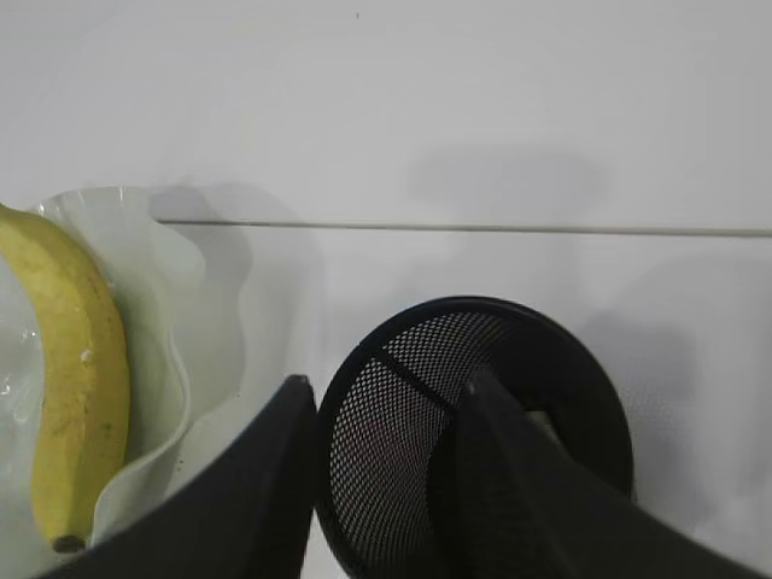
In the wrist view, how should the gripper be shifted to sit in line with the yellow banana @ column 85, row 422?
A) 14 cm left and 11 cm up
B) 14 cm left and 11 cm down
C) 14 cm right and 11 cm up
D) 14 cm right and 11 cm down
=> B
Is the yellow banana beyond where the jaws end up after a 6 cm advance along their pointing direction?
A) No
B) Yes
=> B
